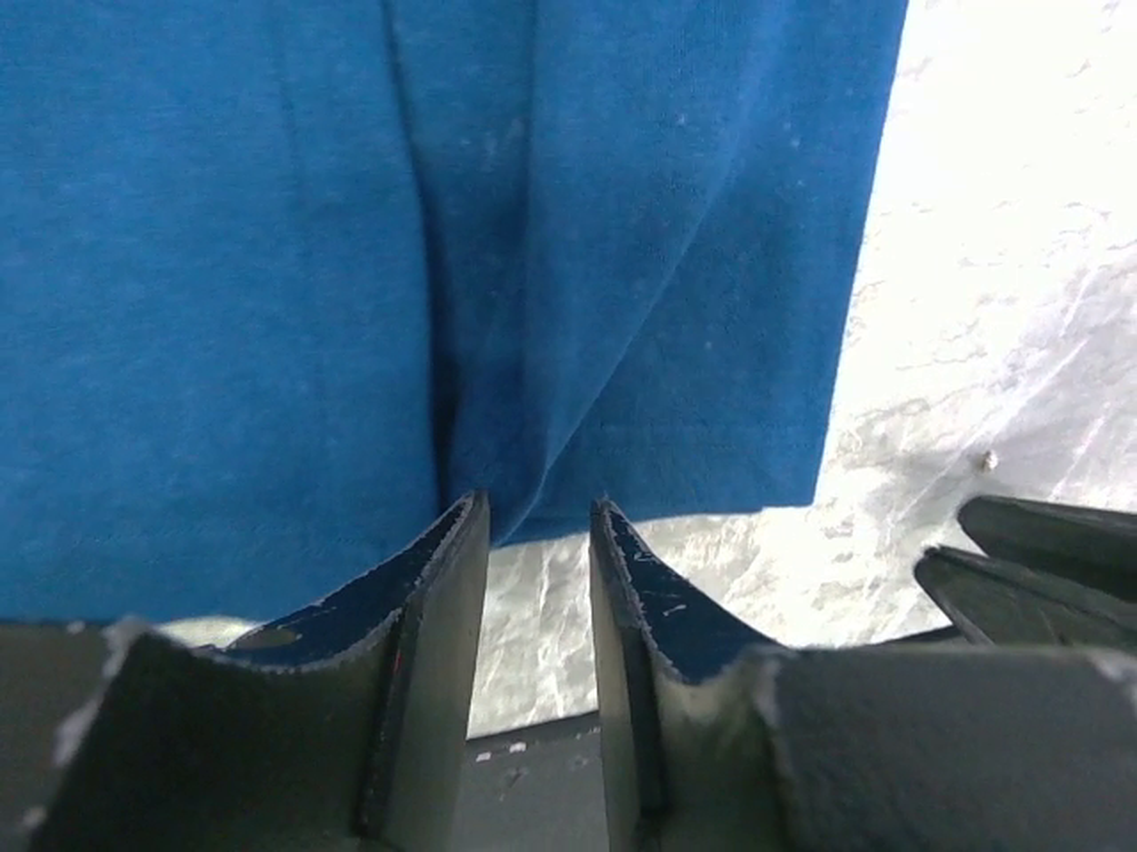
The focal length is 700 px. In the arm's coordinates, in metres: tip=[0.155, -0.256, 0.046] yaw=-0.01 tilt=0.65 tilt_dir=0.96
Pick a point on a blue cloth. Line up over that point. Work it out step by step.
Blue cloth: at (352, 261)
Where the gripper would land: (503, 471)
Error right in the image ≈ -0.031 m
Error up in the image ≈ 0.052 m
Image right, in the arm's axes = (cos(yaw), sin(yaw)) = (cos(-0.01), sin(-0.01)) = (1.000, -0.010)
Image up, in the arm's axes = (-sin(yaw), cos(yaw)) = (0.010, 1.000)
Move = error right × image right + error up × image up = -0.031 × (1.000, -0.010) + 0.052 × (0.010, 1.000) = (-0.030, 0.052) m
Target = tip + move = (0.155, -0.256) + (-0.030, 0.052) = (0.125, -0.204) m
Distance to move = √((-0.030)² + 0.052²) = 0.060 m
Lined up already (within 0.02 m)? 0.060 ≥ 0.02, so no
